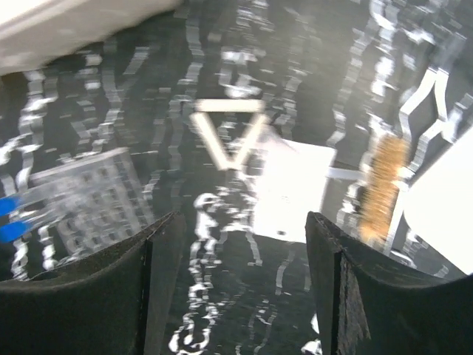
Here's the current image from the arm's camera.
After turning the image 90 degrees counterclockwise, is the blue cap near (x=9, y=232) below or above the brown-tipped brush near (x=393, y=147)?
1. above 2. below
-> 2
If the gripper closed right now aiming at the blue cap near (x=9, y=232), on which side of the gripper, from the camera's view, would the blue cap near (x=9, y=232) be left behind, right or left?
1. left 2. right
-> 1
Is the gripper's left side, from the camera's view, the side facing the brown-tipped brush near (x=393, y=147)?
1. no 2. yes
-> 1
